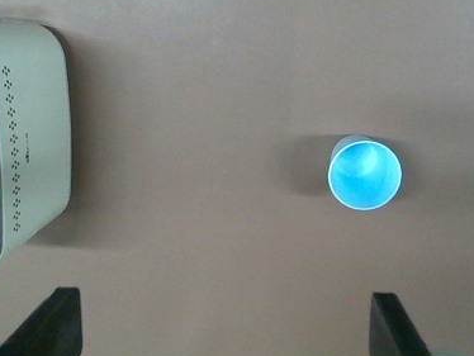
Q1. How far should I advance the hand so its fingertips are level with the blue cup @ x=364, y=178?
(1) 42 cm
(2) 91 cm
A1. (1)

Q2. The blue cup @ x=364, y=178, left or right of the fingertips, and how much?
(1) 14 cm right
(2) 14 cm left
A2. (1)

